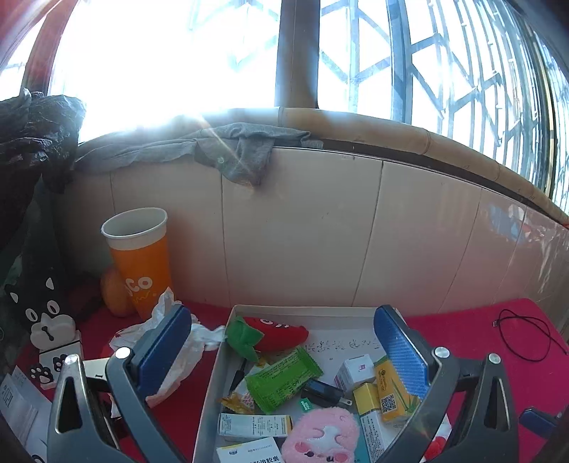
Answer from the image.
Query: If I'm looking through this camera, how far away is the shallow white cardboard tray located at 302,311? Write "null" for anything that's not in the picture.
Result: 11.9 inches.
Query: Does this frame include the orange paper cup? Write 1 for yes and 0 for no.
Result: 1
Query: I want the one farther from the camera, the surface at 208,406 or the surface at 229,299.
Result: The surface at 229,299.
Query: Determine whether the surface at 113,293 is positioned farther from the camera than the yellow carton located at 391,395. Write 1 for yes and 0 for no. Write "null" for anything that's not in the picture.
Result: 1
